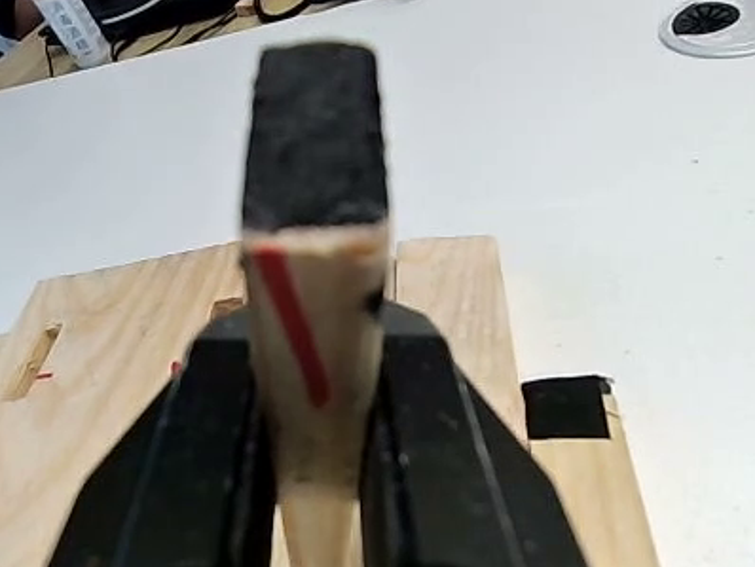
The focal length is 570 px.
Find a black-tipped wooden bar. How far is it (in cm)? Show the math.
Pixel: (315, 272)
Edge pixels: (251, 339), (382, 339)
Size in pixels = 382 − 251 = 131 px
Real size ≈ 1.4 cm
Depth = focal length × real size ÷ size in pixels = 570 × 1.4 ÷ 131 = 6.1 cm
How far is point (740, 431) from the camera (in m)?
0.152
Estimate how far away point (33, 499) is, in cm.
18.9
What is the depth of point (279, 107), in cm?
6.2
